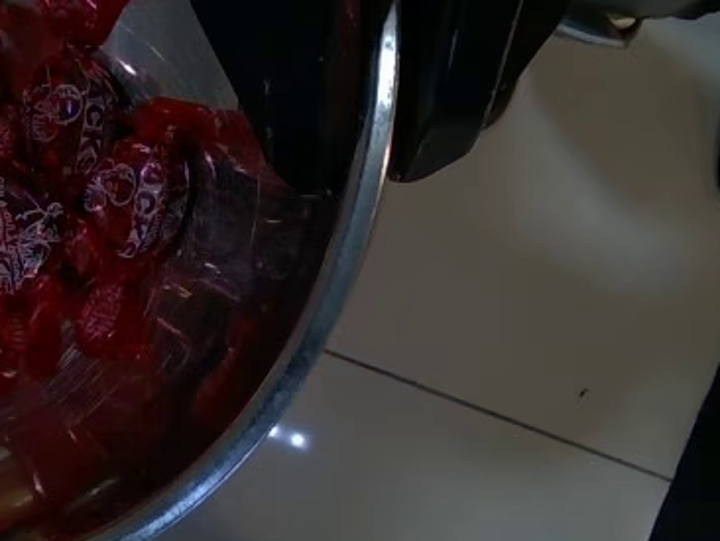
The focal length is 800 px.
What's the distance between the spot at pixel (48, 359) and the shiny round metal bowl at (254, 429)? around 71 mm
Tell me if the spot at pixel (648, 455) is nearer to the camera than 1000 mm. Reply YES or NO. YES
please estimate depth for the shiny round metal bowl at (254, 429) around 104 mm
How far off is the spot at pixel (48, 359) from whoever took this picture? around 155 mm
How far does the spot at pixel (341, 117) lie from the point of view of this shot? around 81 mm
between the spot at pixel (56, 156) and the spot at pixel (685, 128) which is further from camera the spot at pixel (685, 128)
Which lies at the greater depth: the spot at pixel (87, 10) or the spot at pixel (433, 421)? the spot at pixel (433, 421)
